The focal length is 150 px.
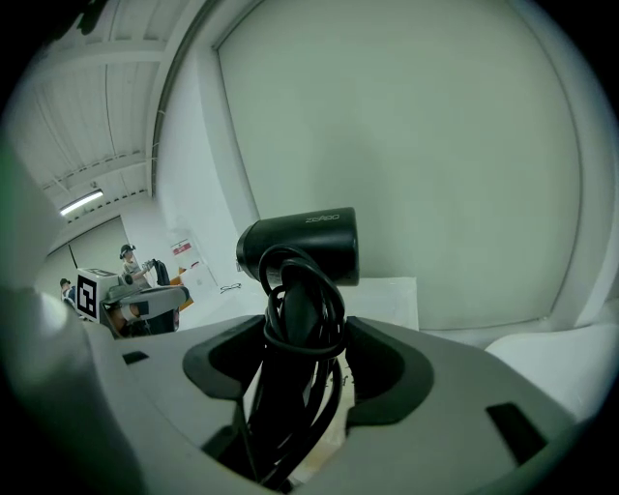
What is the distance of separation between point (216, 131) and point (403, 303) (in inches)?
45.44

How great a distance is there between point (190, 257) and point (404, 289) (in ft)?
5.88

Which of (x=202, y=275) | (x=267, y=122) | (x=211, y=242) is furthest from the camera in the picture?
(x=202, y=275)

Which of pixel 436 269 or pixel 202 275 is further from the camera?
pixel 202 275

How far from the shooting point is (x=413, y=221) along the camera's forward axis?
429mm

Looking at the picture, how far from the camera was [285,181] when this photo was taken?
631 mm

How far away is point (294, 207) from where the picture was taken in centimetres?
66.5

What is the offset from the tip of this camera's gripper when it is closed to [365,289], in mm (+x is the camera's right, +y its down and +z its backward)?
(188, 92, -346)

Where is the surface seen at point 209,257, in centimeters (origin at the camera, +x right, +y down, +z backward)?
(-93.2, 11.4, -120.0)

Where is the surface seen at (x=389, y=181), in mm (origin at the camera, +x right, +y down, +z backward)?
(259, -210, -422)

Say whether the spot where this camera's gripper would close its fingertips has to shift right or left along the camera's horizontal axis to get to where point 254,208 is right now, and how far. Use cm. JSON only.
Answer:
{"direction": "left", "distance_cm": 31.7}

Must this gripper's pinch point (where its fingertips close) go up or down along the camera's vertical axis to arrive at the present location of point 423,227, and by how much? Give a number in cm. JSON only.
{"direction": "up", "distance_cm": 11.2}

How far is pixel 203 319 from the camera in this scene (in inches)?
22.47

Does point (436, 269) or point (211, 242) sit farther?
point (211, 242)

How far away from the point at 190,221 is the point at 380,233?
1.57m

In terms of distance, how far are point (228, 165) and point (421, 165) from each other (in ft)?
2.88

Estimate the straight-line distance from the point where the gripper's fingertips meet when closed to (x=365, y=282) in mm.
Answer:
406

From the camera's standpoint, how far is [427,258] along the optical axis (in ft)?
1.45

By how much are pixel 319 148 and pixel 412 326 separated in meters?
0.65

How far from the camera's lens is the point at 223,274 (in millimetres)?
1126

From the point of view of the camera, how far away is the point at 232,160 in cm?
70.1

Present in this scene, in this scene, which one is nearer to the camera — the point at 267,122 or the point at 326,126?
the point at 326,126

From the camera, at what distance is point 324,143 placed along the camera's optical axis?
18.76 inches

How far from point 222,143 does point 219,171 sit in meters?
0.18

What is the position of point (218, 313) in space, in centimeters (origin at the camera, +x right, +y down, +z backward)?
(-46.3, 34.5, -62.8)

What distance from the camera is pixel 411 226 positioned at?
43.8cm

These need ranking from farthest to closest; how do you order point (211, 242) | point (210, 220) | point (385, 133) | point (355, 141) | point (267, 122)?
1. point (211, 242)
2. point (210, 220)
3. point (267, 122)
4. point (355, 141)
5. point (385, 133)
